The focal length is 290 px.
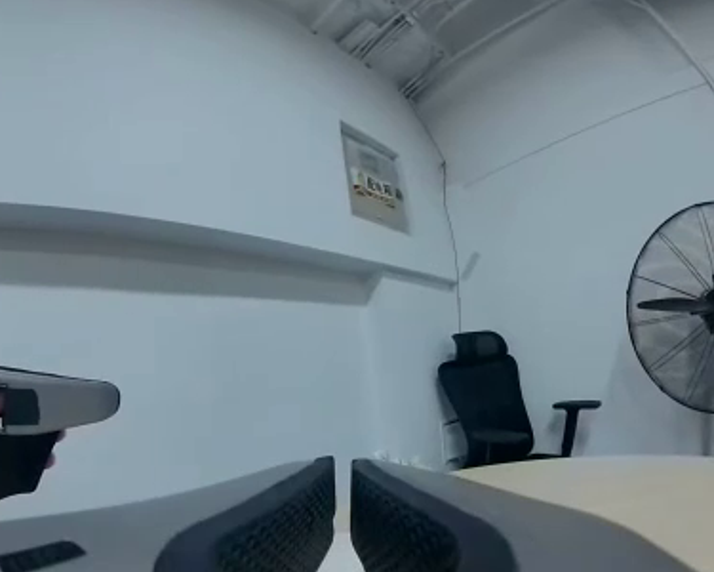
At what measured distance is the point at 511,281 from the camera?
1.64m

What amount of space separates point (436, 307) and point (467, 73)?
1.86 meters

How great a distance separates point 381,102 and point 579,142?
50.25 inches

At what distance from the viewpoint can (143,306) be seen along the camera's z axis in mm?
744

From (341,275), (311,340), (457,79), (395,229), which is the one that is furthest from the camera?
(457,79)

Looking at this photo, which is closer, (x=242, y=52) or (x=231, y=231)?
(x=231, y=231)

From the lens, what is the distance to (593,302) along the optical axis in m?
1.30

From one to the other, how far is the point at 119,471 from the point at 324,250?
99.5 centimetres

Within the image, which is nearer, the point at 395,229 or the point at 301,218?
the point at 301,218

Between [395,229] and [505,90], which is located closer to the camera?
[395,229]

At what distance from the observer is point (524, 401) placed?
1.48 meters

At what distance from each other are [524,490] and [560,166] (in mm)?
1743

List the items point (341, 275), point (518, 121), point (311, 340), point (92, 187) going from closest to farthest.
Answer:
1. point (92, 187)
2. point (311, 340)
3. point (341, 275)
4. point (518, 121)

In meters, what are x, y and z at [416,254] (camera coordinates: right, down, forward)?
(0.315, -0.169, 1.515)

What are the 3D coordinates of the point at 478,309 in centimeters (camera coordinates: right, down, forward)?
(78.3, 14.5, 176.2)

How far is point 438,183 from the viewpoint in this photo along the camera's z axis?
6.540 ft

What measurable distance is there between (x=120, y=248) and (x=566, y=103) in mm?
2383

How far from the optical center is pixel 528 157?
1614 millimetres

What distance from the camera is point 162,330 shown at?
763mm

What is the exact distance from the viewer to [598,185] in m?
1.31

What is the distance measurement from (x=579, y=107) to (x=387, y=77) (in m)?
1.40

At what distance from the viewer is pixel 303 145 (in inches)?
46.13

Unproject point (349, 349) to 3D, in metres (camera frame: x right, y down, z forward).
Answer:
(-0.033, 0.285, 1.255)
